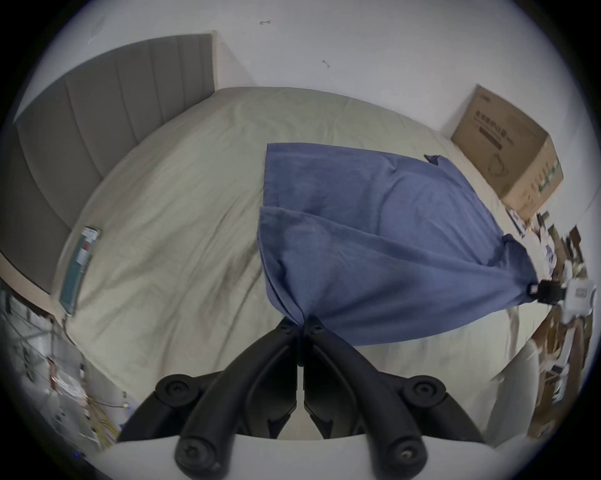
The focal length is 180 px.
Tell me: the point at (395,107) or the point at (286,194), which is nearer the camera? The point at (286,194), it seems.
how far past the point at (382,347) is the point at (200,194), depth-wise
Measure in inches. Roughly 3.0in farther from the camera.
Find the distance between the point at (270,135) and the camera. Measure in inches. Looks like 14.2in.
